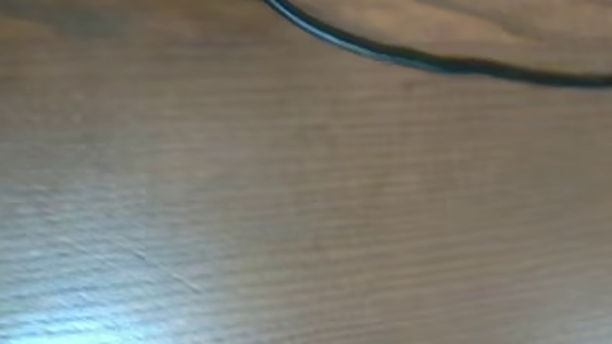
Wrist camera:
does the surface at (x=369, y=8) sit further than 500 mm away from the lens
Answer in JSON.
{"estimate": false}

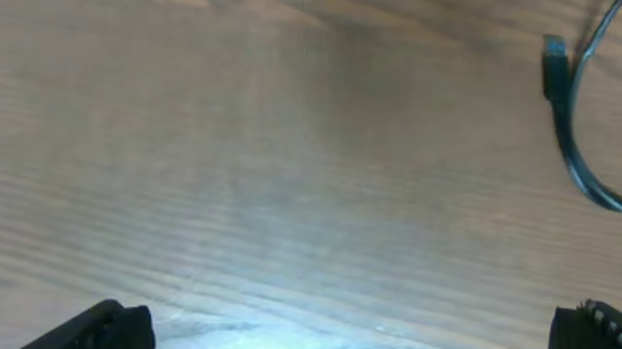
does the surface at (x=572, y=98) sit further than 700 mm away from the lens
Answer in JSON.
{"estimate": false}

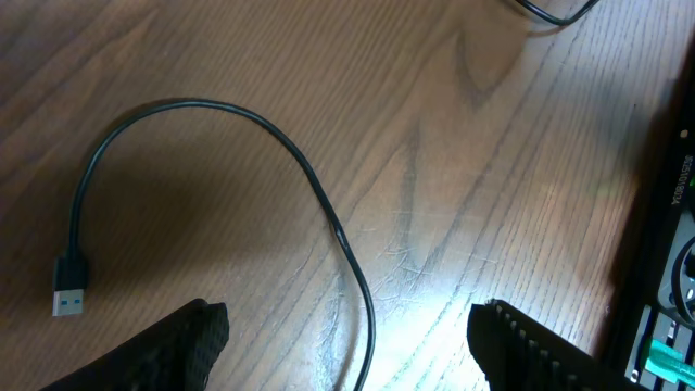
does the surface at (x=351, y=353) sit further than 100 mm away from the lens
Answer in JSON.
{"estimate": true}

